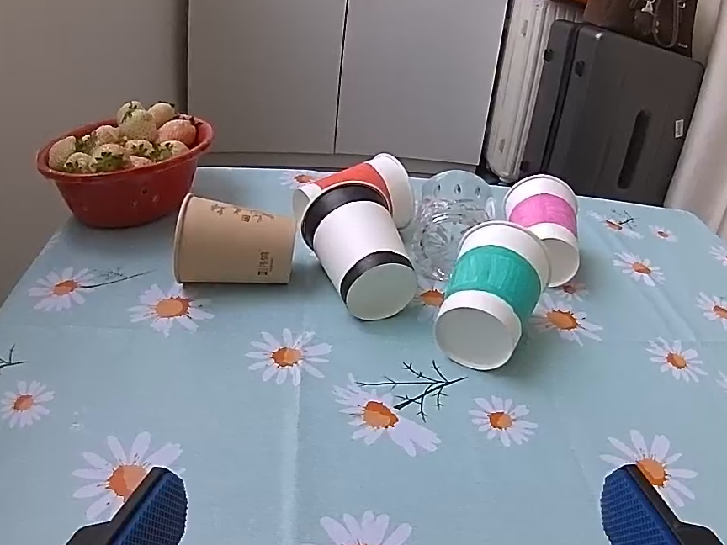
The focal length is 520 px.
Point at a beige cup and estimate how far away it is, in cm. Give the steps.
Location: (224, 241)
Edges: (229, 281), (238, 206)
Size in pixels = sqrt((238 - 229)**2 + (281 - 206)**2) = 76 px
Actual size ~ 5.6 cm
Distance from the camera = focal length * actual size / size in pixels = 520 * 5.6 / 76 = 38.3 cm
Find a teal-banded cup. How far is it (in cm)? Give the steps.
Location: (500, 276)
Edges: (449, 281), (532, 309)
Size in pixels = sqrt((532 - 449)**2 + (309 - 281)**2) = 88 px
Actual size ~ 5.8 cm
Distance from the camera = focal length * actual size / size in pixels = 520 * 5.8 / 88 = 34.3 cm
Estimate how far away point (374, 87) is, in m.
1.551
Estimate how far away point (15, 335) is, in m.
0.310
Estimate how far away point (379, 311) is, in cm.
37.3
